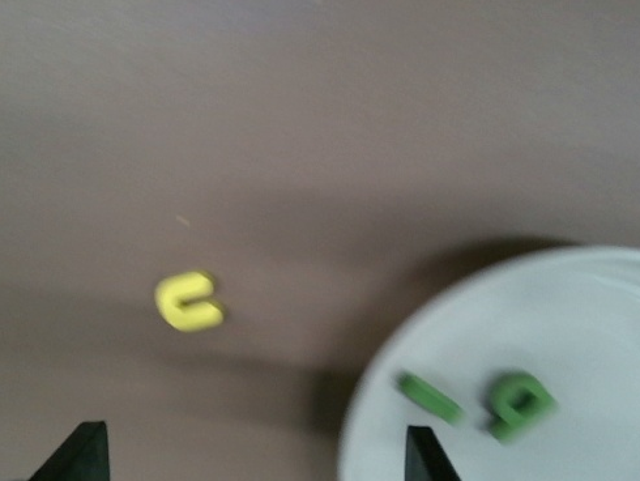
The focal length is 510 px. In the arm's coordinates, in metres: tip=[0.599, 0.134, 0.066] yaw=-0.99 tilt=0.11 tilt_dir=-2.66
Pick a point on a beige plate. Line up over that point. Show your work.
Beige plate: pixel (605, 328)
Going straight down, the gripper lands at: (271, 347)
Error right in the image ≈ 0.149 m
Error up in the image ≈ 0.011 m
Image right, in the arm's axes = (cos(yaw), sin(yaw)) = (cos(-0.99), sin(-0.99)) = (0.549, -0.836)
Image up, in the arm's axes = (-sin(yaw), cos(yaw)) = (0.836, 0.549)
Move = error right × image right + error up × image up = 0.149 × (0.549, -0.836) + 0.011 × (0.836, 0.549) = (0.091, -0.119) m
Target = tip + move = (0.599, 0.134) + (0.091, -0.119) = (0.690, 0.015) m
Distance to move = √(0.091² + (-0.119)²) = 0.150 m
Lined up already (within 0.02 m)? 0.150 ≥ 0.02, so no
